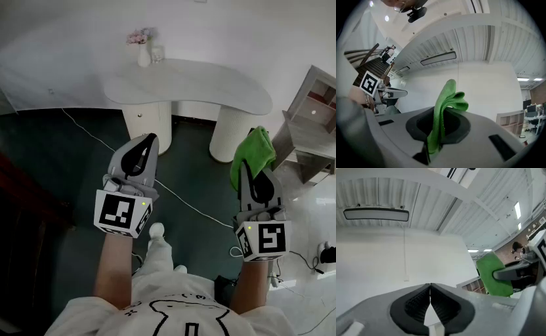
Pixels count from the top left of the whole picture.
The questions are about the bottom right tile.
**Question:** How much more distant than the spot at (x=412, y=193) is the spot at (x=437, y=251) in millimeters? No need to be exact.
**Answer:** 725

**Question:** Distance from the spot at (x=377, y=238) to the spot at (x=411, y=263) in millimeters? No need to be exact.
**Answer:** 920

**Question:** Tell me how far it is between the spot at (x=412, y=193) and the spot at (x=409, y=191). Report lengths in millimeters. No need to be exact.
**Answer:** 74

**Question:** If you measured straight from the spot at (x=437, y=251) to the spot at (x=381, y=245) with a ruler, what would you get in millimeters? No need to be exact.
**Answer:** 1231

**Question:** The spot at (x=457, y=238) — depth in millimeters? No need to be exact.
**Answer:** 2412

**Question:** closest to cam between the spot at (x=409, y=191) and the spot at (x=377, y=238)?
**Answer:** spot at (x=409, y=191)

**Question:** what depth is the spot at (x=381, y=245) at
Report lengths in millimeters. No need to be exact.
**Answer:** 1071

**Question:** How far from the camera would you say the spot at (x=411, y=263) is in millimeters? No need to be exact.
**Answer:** 1231

